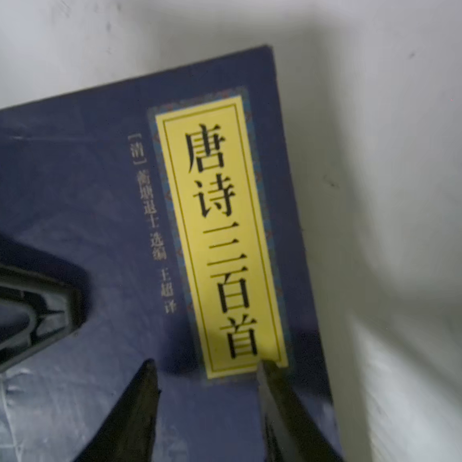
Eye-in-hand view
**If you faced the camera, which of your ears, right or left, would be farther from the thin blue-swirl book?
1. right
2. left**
2.

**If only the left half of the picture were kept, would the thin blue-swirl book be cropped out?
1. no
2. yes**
1.

